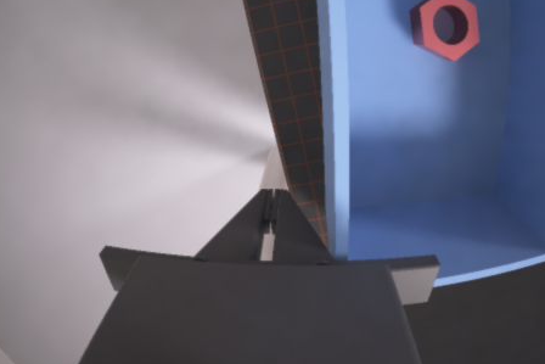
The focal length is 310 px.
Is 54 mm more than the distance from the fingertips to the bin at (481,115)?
No.

